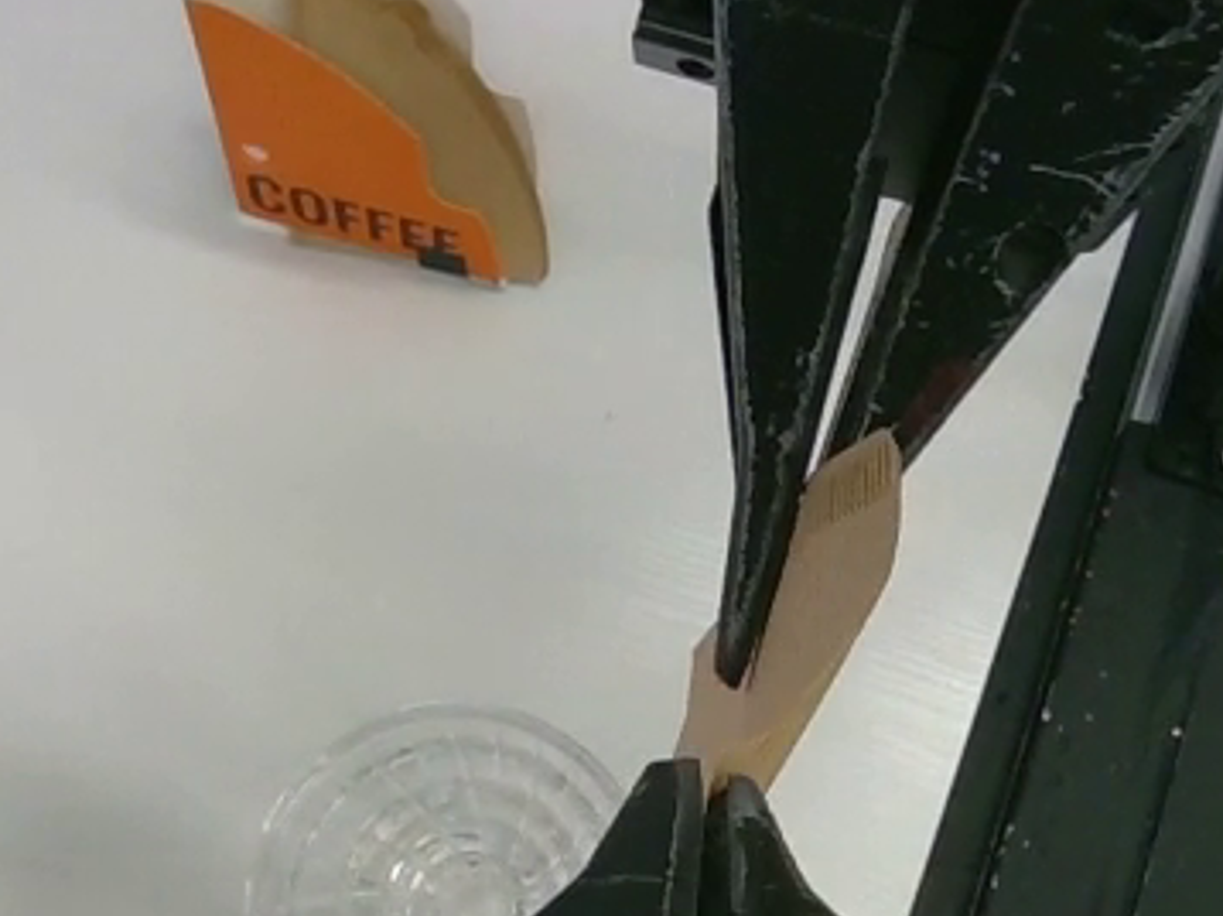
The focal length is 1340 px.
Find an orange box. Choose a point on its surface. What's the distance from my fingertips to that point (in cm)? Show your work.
Where the fingertips would meet: at (699, 810), depth ≈ 14.9 cm
Orange box: at (367, 138), depth ≈ 54.3 cm
Forward = object depth − fingertip depth = 54.3 − 14.9 = 39.4 cm
Right of the fingertips ≈ -13.3 cm
Down from the fingertips ≈ -22.3 cm
Distance = √(forward² + right² + down²) = √(39.4² + (-13.3)² + (-22.3)²) = 47.2 cm
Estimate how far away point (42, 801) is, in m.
0.551
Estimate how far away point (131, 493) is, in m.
0.586
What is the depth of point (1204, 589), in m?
0.608
